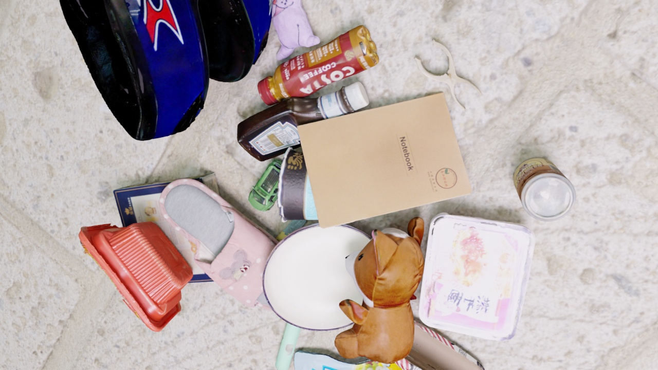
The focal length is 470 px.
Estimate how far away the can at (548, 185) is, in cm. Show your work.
Opposite edges: (543, 158), (543, 221)
Real size ≈ 7.9 cm
Size in the image = 221 - 158 = 63 px
Depth = focal length · real size / size in the image = 470 · 7.9 / 63 = 58.9 cm
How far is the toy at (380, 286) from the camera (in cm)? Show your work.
Opposite edges: (410, 219), (390, 363)
Real size ≈ 20.4 cm
Size in the image = √((410 - 390)² + (363 - 219)²) = 145 px
Depth = focal length · real size / size in the image = 470 · 20.4 / 145 = 66.1 cm
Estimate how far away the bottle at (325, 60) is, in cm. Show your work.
Opposite edges: (260, 97), (374, 42)
Real size ≈ 17.9 cm
Size in the image = √((374 - 260)² + (97 - 42)²) = 127 px
Depth = focal length · real size / size in the image = 470 · 17.9 / 127 = 66.2 cm
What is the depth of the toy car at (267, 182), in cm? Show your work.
Opposite edges: (282, 160), (253, 207)
Real size ≈ 8.6 cm
Size in the image = √((282 - 253)² + (207 - 160)²) = 55 px
Depth = focal length · real size / size in the image = 470 · 8.6 / 55 = 73.5 cm
